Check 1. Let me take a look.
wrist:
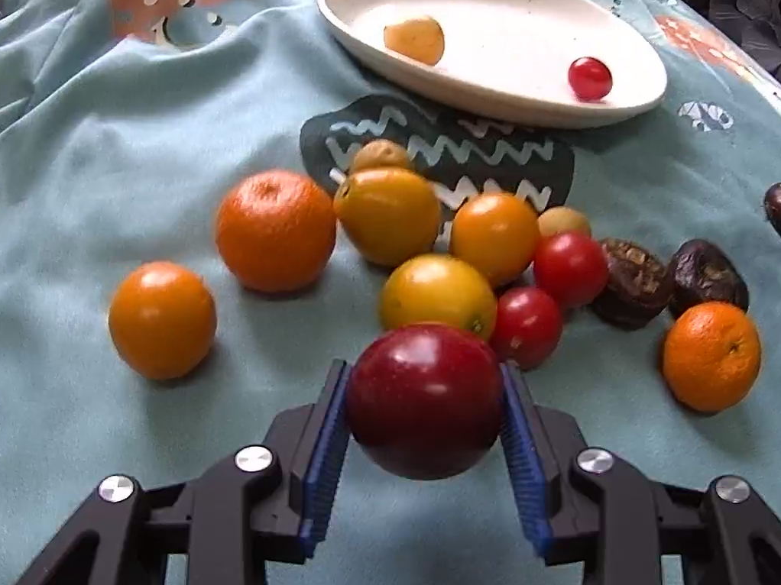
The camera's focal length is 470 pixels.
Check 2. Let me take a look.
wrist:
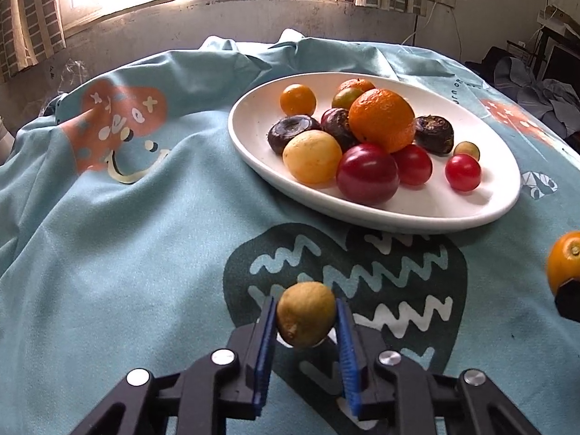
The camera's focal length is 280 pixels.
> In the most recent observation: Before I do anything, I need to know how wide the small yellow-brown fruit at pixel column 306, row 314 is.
roughly 24 mm
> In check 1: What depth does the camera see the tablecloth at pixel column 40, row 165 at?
181 mm, roughly.
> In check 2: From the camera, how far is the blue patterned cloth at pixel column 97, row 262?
146 mm from the camera.
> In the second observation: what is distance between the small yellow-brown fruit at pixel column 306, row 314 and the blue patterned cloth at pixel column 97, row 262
140 mm or so.
